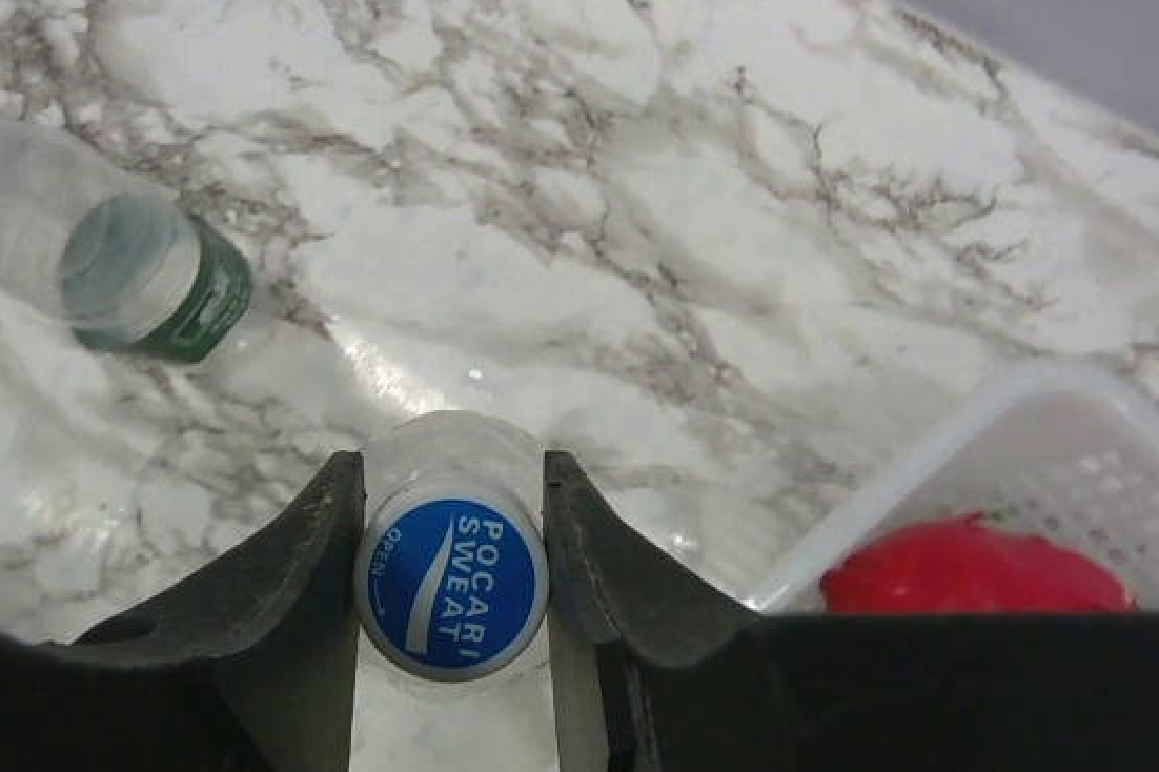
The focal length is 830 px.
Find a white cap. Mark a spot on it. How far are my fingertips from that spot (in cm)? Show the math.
Where the fingertips would meet: pixel (457, 473), depth ≈ 14.9 cm
White cap: pixel (451, 560), depth ≈ 12.0 cm
Forward = object depth − fingertip depth = 12.0 − 14.9 = -2.9 cm
Right of the fingertips ≈ 0.0 cm
Down from the fingertips ≈ 0.9 cm
Straight-line distance = √(forward² + right² + down²) = √((-2.9)² + 0.0² + 0.9²) = 3.0 cm
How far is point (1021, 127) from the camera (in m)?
0.427
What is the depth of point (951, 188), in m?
0.424
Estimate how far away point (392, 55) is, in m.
0.466
